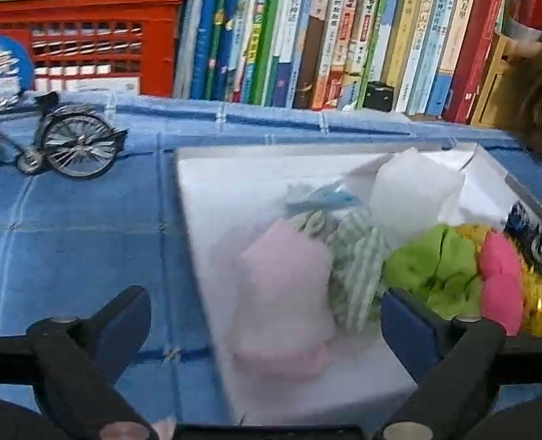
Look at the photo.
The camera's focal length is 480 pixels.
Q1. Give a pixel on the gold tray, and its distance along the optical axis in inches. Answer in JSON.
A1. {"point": null, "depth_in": null}

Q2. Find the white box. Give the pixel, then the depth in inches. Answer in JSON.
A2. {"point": [208, 210], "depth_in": 14.1}

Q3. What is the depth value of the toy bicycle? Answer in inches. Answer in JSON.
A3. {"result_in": 14.2}

